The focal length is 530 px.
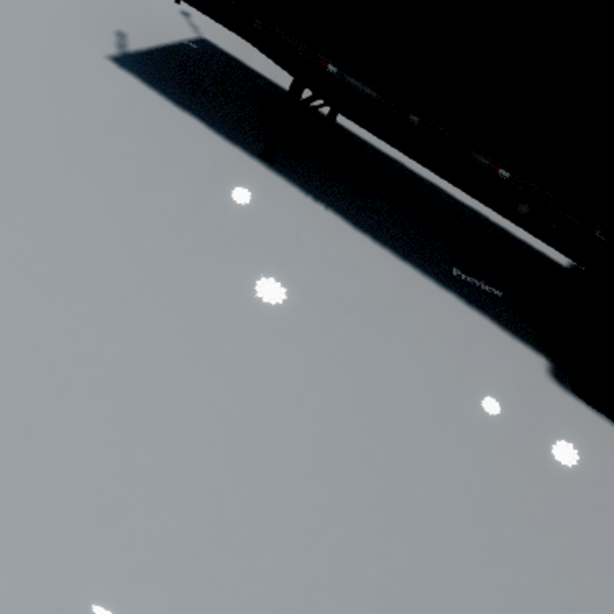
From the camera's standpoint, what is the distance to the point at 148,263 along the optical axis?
4.50m

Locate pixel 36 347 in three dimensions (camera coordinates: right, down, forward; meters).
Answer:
(-1.93, 0.28, 3.59)

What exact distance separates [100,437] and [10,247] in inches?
71.1

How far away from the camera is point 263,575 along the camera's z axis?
3315 millimetres

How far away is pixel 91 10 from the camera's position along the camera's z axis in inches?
284

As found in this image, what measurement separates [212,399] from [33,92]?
13.6ft

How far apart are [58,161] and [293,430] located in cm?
340

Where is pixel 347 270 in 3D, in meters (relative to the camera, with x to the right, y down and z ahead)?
(0.40, -0.41, 5.58)

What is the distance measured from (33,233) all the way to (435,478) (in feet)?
12.5

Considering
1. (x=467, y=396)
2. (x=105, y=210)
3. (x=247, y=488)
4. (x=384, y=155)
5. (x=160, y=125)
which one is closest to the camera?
(x=247, y=488)

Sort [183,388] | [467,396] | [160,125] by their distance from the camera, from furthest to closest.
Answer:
1. [160,125]
2. [467,396]
3. [183,388]

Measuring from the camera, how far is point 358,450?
4189mm

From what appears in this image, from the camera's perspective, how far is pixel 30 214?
14.1 ft

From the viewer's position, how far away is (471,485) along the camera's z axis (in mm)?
4439

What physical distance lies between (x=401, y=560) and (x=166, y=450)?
174 cm

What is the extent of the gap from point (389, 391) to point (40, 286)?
119 inches

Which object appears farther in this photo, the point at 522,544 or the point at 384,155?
the point at 384,155

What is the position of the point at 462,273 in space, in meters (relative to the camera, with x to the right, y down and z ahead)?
(1.81, -0.44, 6.47)

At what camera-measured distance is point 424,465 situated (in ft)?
14.3

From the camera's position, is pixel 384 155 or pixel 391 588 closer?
pixel 391 588

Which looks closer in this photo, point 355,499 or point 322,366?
point 355,499

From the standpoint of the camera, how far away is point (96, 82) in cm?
601

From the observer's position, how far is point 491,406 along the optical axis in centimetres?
471
